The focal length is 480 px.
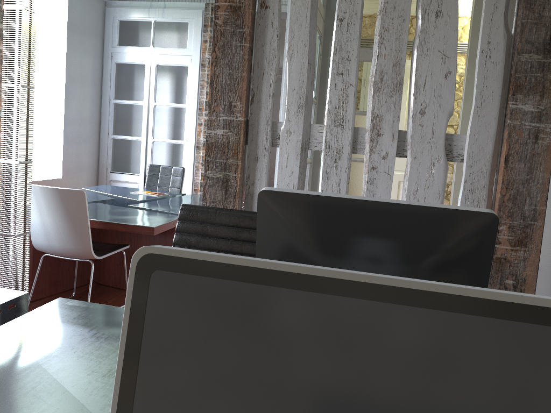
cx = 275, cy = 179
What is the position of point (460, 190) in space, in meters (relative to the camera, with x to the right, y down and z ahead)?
(0.79, 0.05, 2.03)

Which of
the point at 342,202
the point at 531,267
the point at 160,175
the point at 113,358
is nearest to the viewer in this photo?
the point at 342,202

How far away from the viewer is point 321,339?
1.34 ft

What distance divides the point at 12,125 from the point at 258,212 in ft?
6.60

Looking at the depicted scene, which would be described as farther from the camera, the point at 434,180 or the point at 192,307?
the point at 434,180

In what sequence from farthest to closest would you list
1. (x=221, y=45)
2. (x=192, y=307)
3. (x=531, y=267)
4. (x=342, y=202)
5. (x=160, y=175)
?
(x=160, y=175) > (x=221, y=45) > (x=531, y=267) > (x=342, y=202) > (x=192, y=307)

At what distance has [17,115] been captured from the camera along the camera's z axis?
2.48 m

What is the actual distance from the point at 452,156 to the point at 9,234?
89.4 inches

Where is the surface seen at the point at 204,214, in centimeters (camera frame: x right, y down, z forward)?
(-28, 14, 191)

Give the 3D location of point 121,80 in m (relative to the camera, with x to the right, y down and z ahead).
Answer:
(-1.99, -1.29, 6.16)

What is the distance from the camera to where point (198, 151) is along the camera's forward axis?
562 cm

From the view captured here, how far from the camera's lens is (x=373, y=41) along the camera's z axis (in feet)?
17.7

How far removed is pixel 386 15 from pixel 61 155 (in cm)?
431

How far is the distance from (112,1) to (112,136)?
162cm

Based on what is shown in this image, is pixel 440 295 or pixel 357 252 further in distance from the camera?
pixel 357 252

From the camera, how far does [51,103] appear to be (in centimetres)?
522

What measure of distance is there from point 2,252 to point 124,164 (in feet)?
12.3

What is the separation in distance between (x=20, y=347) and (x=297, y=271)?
3.68ft

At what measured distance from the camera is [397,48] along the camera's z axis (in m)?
2.03

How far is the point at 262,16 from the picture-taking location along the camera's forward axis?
2143 mm

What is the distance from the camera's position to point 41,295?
3511mm

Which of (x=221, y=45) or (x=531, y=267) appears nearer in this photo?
(x=531, y=267)

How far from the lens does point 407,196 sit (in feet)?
6.79
